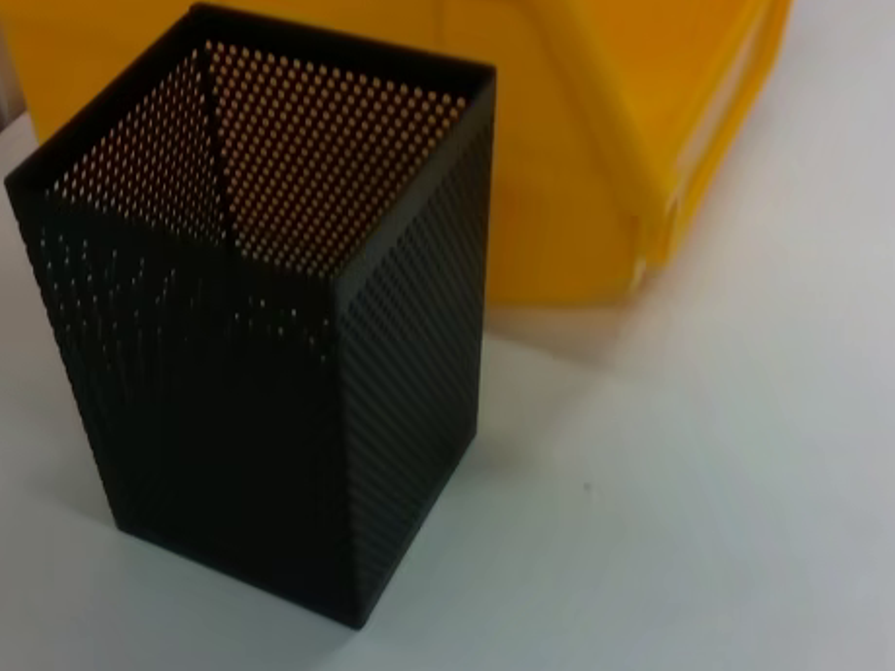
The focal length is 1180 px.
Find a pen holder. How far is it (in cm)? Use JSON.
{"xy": [267, 397], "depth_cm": 23.0}
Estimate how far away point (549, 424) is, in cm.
31.6
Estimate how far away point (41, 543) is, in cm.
30.3
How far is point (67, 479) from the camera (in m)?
0.317
